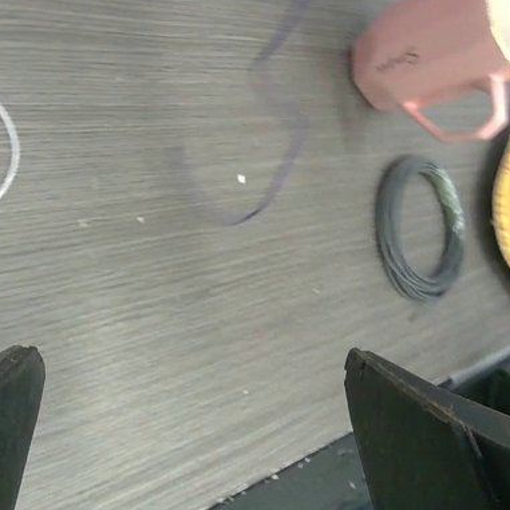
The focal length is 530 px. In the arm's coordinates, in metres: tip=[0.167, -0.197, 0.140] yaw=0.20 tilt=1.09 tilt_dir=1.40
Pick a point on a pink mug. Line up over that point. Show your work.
Pink mug: at (463, 35)
Going straight down, the gripper lands at: (41, 357)
Offset right in the image ≈ 0.224 m
Offset up in the image ≈ 0.198 m
Image right, in the arm's axes = (cos(yaw), sin(yaw)) = (cos(0.20), sin(0.20)) = (0.980, 0.199)
Image up, in the arm's axes = (-sin(yaw), cos(yaw)) = (-0.199, 0.980)
Move = offset right × image right + offset up × image up = 0.224 × (0.980, 0.199) + 0.198 × (-0.199, 0.980) = (0.180, 0.239) m
Goal = tip + move = (0.167, -0.197) + (0.180, 0.239) = (0.347, 0.042) m
Length of the move = √(0.180² + 0.239²) = 0.299 m
Lined up before the move (within 0.02 m)? 0.299 ≥ 0.02, so no
